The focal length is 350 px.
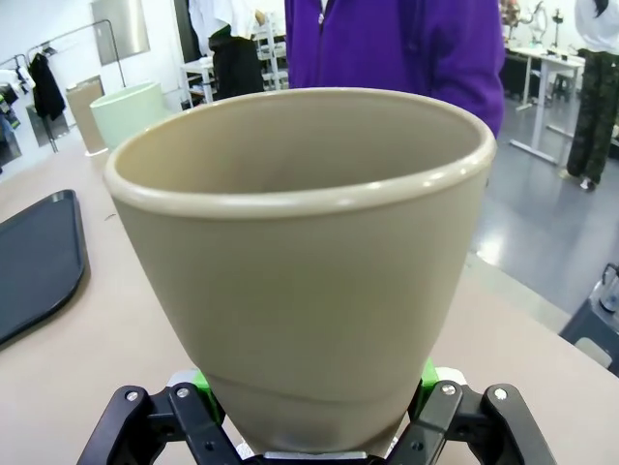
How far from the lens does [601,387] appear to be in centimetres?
17.7

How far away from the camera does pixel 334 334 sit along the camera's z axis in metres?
0.061

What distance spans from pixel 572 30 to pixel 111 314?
5070mm

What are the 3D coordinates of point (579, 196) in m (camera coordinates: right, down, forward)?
(1.825, -0.318, 1.916)

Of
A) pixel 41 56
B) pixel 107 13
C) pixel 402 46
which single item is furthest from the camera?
pixel 107 13

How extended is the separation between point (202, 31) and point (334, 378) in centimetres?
259.3

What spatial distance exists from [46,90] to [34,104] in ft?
0.767

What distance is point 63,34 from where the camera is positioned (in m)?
2.482

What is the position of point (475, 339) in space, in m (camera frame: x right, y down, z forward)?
(0.119, 0.071, 0.234)

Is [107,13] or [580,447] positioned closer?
[580,447]

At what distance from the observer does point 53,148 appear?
2.980m

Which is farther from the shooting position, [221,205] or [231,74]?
[231,74]

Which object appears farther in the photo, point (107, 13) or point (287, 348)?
point (107, 13)

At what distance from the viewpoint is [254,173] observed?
0.388 feet

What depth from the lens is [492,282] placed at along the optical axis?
1.426 meters

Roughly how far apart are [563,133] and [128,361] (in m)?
3.849

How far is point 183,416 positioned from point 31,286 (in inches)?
14.88

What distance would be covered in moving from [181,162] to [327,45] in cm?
49.8

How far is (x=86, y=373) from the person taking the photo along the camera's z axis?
0.759 feet

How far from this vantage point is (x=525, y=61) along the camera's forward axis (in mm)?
2996

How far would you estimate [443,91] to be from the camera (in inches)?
17.79

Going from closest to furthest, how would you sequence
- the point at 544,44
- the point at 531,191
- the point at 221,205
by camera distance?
the point at 221,205
the point at 531,191
the point at 544,44

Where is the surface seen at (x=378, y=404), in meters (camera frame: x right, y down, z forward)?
(0.016, 0.041, 0.082)
